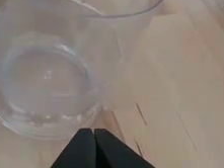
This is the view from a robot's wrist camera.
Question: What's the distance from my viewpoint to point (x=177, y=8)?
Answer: 25.3 cm

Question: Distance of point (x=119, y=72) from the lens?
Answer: 20.2 cm

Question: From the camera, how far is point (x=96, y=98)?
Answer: 18.5 cm

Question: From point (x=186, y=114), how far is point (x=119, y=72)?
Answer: 4.6 cm

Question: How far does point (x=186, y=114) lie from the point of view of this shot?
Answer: 20.1 cm

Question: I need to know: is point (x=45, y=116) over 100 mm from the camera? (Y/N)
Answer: Y

